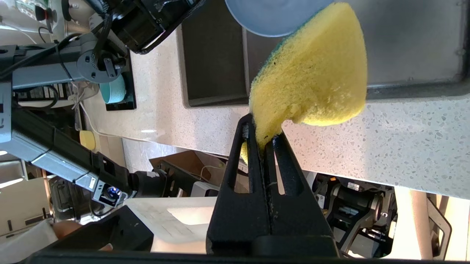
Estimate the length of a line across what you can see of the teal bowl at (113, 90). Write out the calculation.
Actual size ≈ 9.2 cm
Edge pixels: (102, 96), (125, 85)
Size in the image = √((125 − 102)² + (96 − 85)²) = 25 px
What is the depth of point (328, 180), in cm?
104.0
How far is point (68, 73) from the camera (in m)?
0.38
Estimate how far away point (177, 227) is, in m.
0.31
